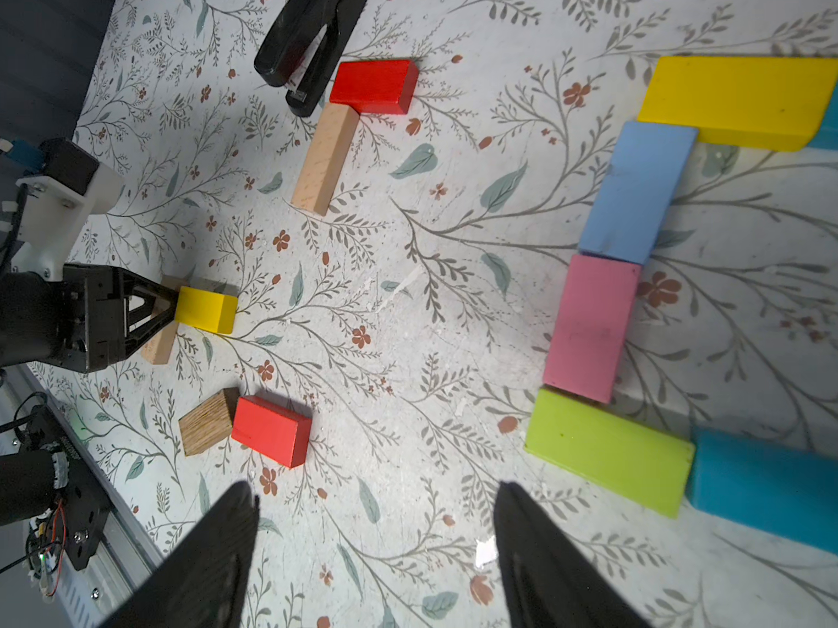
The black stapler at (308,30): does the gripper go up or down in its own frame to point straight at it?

Up

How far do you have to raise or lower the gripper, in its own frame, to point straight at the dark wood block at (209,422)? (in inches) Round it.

Down: 5 inches

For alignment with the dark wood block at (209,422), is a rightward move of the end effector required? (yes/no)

No

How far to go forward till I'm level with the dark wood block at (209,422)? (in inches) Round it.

6 inches

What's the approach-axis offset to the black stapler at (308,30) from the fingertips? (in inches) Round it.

10 inches

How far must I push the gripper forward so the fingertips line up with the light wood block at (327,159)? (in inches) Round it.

8 inches

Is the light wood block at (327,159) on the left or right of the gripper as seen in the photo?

Left

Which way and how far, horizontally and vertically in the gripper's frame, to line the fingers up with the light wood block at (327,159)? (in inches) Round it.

Left: 2 inches, up: 2 inches

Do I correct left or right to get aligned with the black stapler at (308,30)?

Left

